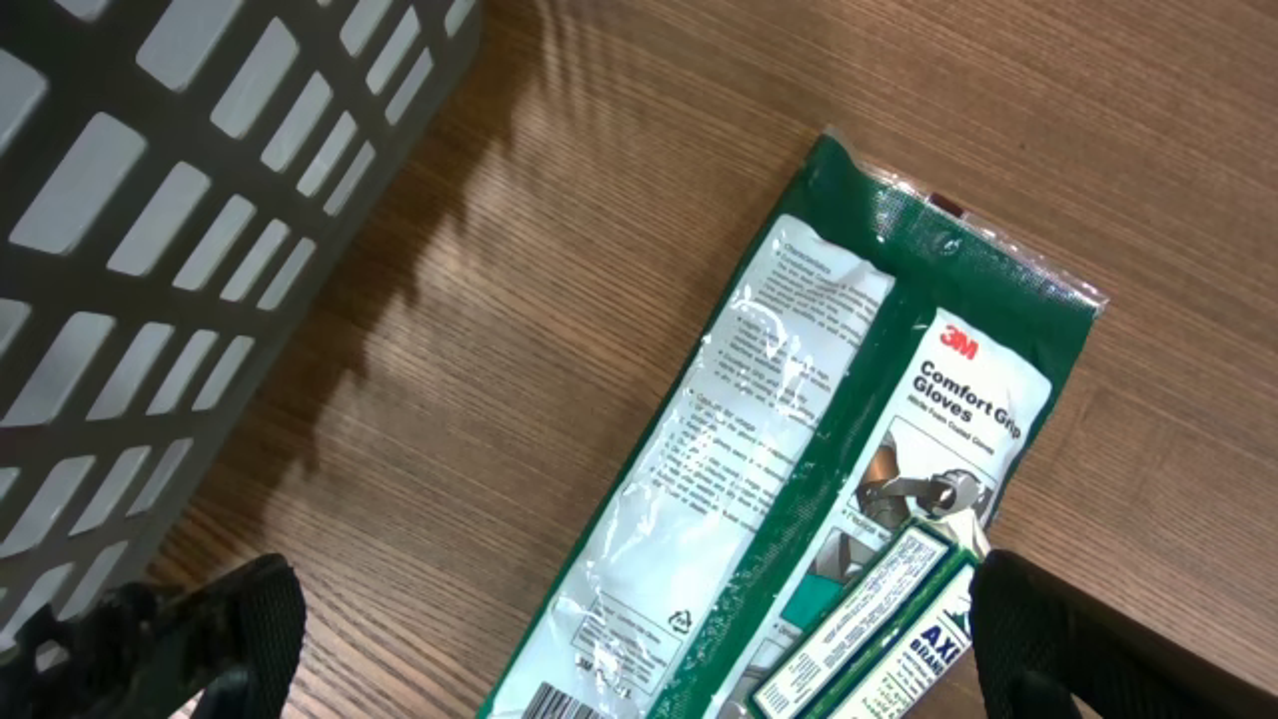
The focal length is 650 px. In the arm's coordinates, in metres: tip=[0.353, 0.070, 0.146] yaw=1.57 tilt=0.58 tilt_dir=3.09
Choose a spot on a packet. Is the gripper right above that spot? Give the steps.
Packet: pixel (659, 610)
Spot straight below the gripper: (626, 501)
Offset right in the picture ≈ 0.012 m
Offset up in the picture ≈ -0.038 m
Picture right, in the arm's axes = (cos(yaw), sin(yaw)) = (cos(1.57), sin(1.57)) = (0.001, 1.000)
Picture up, in the arm's axes = (-sin(yaw), cos(yaw)) = (-1.000, 0.001)
Move = offset right · picture right + offset up · picture up = 0.012 · (0.001, 1.000) + (-0.038) · (-1.000, 0.001) = (0.038, 0.012) m
New position = tip + move = (0.353, 0.070) + (0.038, 0.012) = (0.391, 0.082) m
Distance to move = √(0.038² + 0.012²) = 0.040 m
Lined up (within 0.02 m)? 0.040 ≥ 0.02, so no
